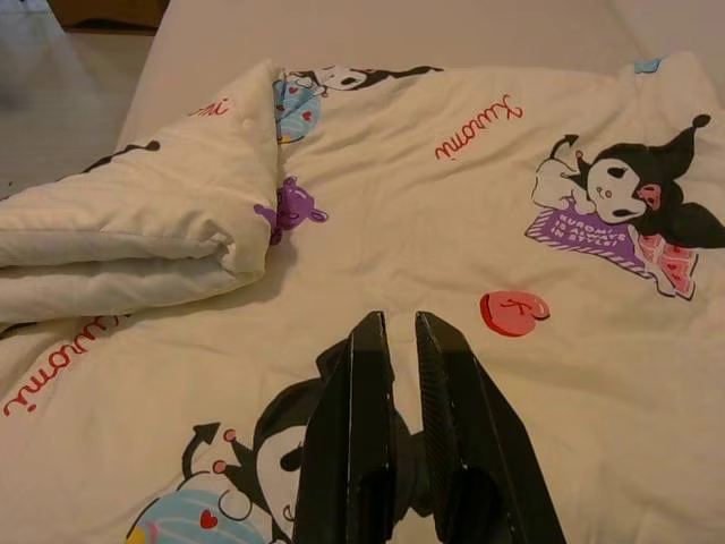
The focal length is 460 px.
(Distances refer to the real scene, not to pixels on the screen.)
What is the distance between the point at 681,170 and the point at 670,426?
339 millimetres

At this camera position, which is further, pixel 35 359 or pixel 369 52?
pixel 369 52

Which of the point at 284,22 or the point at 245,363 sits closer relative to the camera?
the point at 245,363

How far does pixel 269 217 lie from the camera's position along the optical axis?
484 millimetres

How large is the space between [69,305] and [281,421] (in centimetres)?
23.3

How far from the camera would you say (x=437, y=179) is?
590 millimetres

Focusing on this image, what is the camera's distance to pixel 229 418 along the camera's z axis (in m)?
0.402

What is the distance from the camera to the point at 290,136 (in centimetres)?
62.7

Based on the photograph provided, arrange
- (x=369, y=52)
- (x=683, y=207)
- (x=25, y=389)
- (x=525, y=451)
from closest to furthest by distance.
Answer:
(x=525, y=451) → (x=25, y=389) → (x=683, y=207) → (x=369, y=52)

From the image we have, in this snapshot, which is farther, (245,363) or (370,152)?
(370,152)

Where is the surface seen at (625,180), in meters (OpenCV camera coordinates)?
(0.329, -0.108, 0.572)

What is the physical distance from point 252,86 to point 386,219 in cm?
26.3

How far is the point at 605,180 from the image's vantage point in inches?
22.62

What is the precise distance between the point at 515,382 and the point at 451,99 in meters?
0.411

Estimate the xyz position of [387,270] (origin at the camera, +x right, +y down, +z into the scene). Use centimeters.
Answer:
(2.9, 0.4, 51.5)

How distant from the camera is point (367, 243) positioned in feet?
1.766

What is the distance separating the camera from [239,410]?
0.407 meters

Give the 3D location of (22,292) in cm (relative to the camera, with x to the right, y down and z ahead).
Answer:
(-31.8, 2.4, 43.0)

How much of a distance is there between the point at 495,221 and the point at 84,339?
46.1 cm

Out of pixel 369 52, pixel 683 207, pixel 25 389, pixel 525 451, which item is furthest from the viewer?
pixel 369 52

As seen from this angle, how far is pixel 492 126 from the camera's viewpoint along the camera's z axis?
2.045 feet

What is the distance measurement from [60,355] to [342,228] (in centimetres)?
31.6

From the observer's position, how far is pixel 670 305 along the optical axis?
47.3 cm
